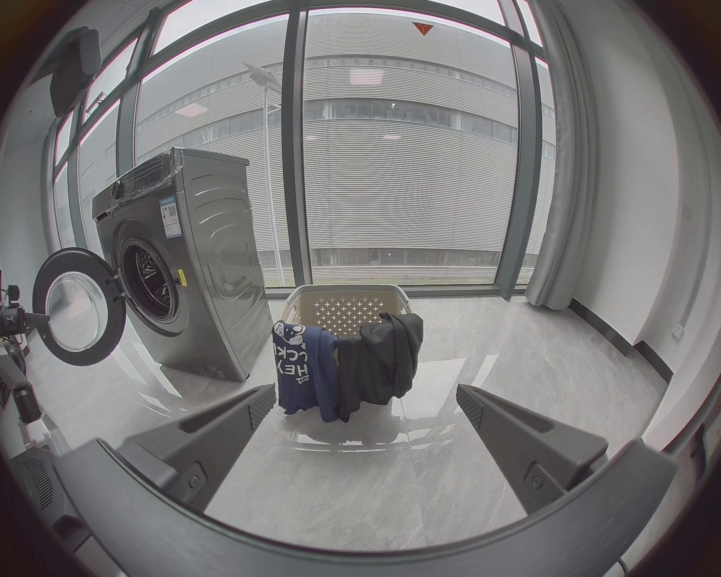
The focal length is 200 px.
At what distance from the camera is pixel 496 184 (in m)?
1.072

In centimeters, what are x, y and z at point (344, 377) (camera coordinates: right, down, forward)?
(-4.5, 23.6, 49.0)

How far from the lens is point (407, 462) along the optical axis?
44.4 centimetres

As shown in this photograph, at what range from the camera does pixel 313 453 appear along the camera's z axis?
47.0 centimetres

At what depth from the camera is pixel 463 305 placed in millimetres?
1230

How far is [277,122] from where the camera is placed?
849 millimetres

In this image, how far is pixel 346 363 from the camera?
484 millimetres

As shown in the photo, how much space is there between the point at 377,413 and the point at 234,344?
0.572 metres

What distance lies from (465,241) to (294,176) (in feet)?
3.826

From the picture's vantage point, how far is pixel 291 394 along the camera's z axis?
52.6cm

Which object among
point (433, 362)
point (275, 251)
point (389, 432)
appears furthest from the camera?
point (275, 251)

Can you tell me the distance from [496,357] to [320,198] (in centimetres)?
129.5

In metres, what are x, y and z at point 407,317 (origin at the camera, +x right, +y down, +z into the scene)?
(0.118, 0.076, 0.487)

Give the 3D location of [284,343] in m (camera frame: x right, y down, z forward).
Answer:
(-0.196, 0.141, 0.471)

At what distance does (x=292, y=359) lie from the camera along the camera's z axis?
0.479m

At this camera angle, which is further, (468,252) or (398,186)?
(468,252)

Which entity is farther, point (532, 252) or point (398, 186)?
point (532, 252)

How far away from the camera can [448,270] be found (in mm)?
1353

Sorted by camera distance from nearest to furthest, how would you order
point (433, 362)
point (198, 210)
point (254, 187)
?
point (198, 210), point (433, 362), point (254, 187)

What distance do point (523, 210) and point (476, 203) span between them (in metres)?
0.342

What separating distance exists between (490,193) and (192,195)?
1.570 m

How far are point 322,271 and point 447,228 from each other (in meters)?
0.901

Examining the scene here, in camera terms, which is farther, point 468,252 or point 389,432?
point 468,252
